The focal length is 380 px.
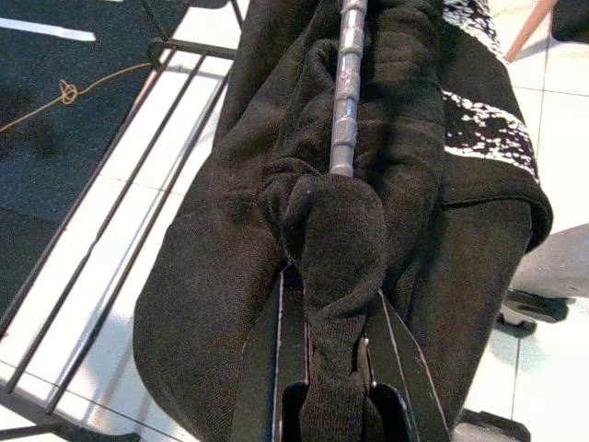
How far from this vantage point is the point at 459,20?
203 mm

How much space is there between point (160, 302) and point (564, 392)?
3.086 ft

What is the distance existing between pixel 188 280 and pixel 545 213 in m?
0.15

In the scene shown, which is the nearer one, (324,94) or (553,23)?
(324,94)

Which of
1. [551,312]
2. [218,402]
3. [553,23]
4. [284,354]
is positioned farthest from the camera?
[553,23]

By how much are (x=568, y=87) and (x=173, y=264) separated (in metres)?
1.26

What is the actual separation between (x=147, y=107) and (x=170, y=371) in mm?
1195

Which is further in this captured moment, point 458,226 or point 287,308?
point 458,226

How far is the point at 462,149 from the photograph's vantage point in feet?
0.54

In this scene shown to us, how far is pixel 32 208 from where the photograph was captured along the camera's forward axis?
1.07 m

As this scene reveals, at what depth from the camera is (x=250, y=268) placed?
4.55 inches

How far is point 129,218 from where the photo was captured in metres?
1.02

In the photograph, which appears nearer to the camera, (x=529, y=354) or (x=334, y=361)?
(x=334, y=361)

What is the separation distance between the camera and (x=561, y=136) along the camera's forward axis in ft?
3.20

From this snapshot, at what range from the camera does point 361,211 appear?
72mm

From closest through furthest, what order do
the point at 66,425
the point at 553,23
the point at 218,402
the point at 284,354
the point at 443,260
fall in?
1. the point at 284,354
2. the point at 218,402
3. the point at 443,260
4. the point at 66,425
5. the point at 553,23

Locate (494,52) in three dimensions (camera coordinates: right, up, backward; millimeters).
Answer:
(109, 93, -205)

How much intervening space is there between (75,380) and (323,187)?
1048 millimetres

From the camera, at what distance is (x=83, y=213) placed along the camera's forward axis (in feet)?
3.42

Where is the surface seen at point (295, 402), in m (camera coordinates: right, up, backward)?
(0.000, -0.032, -0.066)

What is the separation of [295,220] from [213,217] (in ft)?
0.22

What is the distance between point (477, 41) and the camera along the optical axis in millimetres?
201

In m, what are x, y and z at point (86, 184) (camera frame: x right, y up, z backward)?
(-0.614, 0.102, -1.074)
